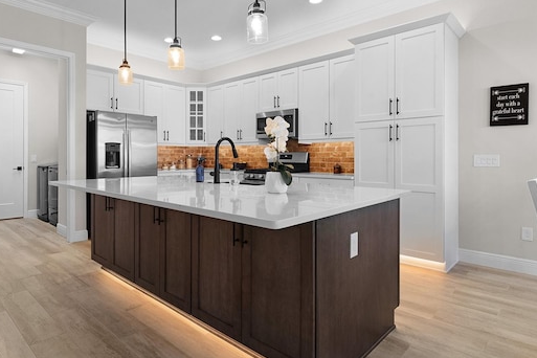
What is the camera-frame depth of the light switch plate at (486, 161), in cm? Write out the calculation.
Edge pixels: (472, 160), (500, 160)
True size across the line of sight ≈ 28.5 cm
Size in pixels = 500 − 472 = 28 px
Focal length ≈ 330 px
Depth = focal length × true size ÷ size in pixels = 330 × 28.5 ÷ 28 = 335.9 cm
